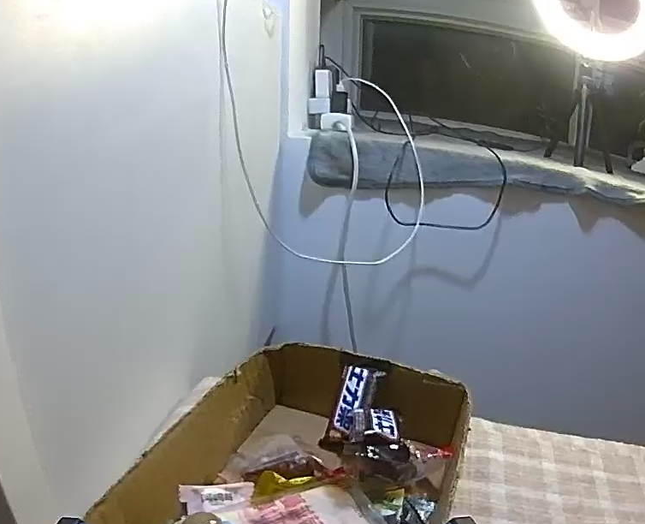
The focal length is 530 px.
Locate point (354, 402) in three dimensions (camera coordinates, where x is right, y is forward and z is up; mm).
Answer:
(22, 336, -91)

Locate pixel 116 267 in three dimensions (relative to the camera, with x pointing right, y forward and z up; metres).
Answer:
(-0.122, 0.300, 0.000)

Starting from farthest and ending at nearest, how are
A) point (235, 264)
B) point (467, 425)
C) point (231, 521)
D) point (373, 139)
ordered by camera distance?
point (373, 139)
point (235, 264)
point (467, 425)
point (231, 521)

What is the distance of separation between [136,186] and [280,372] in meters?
0.17

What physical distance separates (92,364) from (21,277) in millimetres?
84

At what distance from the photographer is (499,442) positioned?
0.36 meters

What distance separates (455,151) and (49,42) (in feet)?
1.81

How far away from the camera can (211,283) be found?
0.47 metres

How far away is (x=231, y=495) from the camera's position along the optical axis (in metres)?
0.26

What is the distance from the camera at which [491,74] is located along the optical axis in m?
1.24

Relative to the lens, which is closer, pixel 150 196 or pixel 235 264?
pixel 150 196

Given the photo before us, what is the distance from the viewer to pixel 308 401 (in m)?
0.38

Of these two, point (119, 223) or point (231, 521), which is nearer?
point (231, 521)

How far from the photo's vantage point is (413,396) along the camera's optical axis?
1.144 feet

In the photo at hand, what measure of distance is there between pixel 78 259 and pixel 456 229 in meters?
0.54

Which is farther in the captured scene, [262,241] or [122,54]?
[262,241]

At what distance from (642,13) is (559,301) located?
0.53 metres

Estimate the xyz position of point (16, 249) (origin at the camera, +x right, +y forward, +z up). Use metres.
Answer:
(-0.133, 0.206, 0.011)

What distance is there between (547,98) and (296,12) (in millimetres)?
805

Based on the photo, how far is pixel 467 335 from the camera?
746 mm

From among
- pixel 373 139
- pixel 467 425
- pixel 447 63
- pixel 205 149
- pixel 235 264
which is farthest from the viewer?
pixel 447 63

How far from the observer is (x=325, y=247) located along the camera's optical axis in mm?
737

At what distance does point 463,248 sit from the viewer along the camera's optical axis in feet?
2.33
